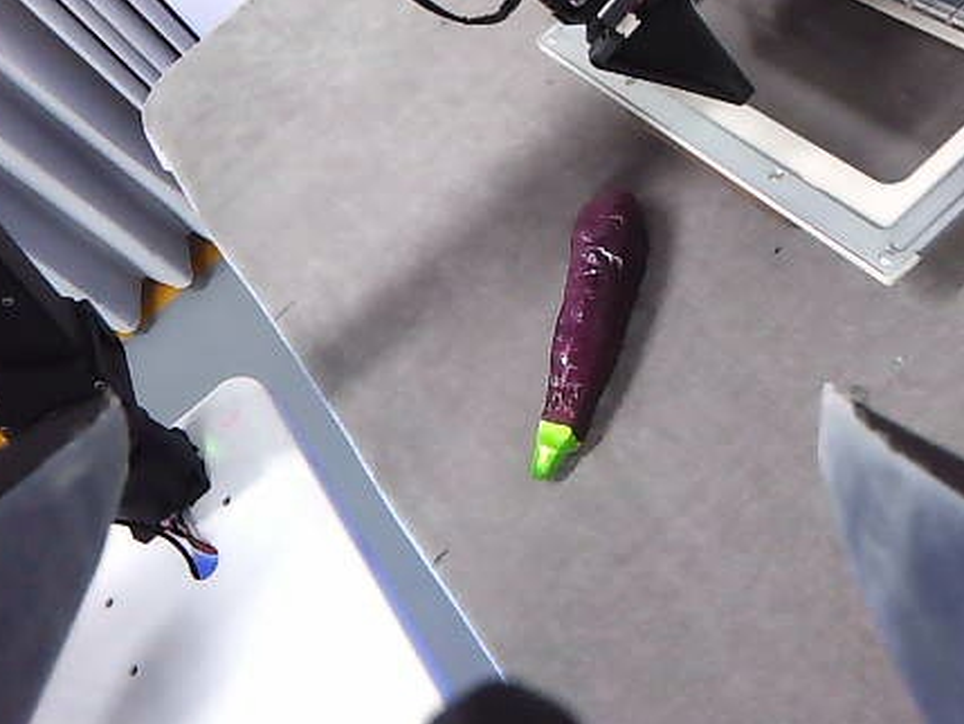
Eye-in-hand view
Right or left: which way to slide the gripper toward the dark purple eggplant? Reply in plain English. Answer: The answer is right.
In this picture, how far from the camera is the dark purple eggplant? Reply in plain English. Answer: Roughly 54.8 centimetres.
